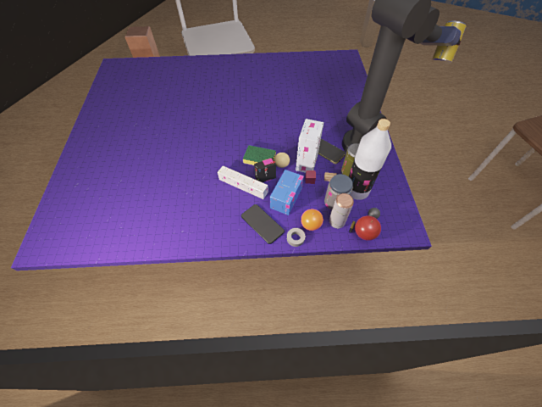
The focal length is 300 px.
The bottle at (369, 159) and the sponge at (257, 154) are 42.7 cm apart.
The sponge at (257, 154) sits 112.3 cm from the camera.
Depth-wise, of the surface at (257, 175) and the surface at (47, 175), the nearer is the surface at (257, 175).
The scene depth at the surface at (345, 236) is 96.3 cm.
